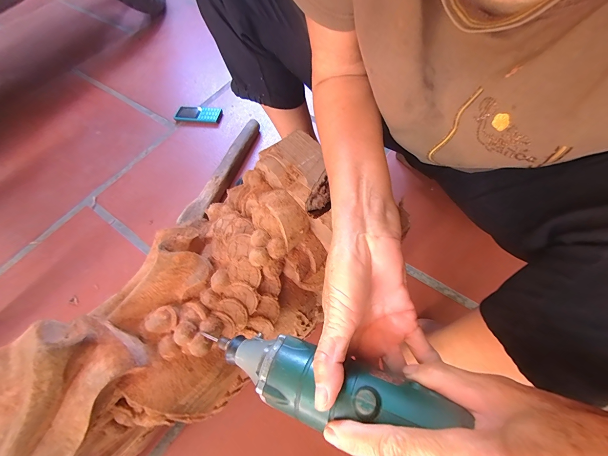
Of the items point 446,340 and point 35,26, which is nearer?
point 446,340

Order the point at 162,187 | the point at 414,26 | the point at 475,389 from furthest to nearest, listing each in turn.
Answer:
the point at 162,187, the point at 414,26, the point at 475,389

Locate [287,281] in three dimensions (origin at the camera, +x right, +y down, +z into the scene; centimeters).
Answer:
(-1.8, 5.8, 30.2)

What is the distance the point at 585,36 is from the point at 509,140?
5.9cm

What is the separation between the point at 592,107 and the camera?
0.140 meters

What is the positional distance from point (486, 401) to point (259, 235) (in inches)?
8.33

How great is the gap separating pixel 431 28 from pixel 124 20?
135.2 centimetres

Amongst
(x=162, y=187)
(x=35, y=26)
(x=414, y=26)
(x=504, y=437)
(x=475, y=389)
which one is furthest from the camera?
(x=35, y=26)

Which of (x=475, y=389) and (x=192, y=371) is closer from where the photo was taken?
(x=475, y=389)

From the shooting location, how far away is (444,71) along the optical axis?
0.718ft

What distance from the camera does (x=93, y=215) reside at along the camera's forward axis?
0.647 m

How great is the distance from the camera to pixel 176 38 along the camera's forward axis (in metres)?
1.051

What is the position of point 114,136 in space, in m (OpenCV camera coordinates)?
(-0.543, -0.261, 0.794)

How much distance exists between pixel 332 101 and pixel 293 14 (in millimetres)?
126

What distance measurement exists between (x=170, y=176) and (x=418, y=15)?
67.1 centimetres

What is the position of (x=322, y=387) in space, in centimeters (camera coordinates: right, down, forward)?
(1.1, 10.1, 17.7)

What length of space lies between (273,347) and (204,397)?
0.143 m

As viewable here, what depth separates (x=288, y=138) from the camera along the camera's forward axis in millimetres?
325

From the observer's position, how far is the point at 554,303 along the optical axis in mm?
178

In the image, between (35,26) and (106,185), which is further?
(35,26)

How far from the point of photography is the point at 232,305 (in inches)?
11.04

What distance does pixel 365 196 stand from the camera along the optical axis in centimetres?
23.9

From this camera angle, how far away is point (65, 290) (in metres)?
0.559
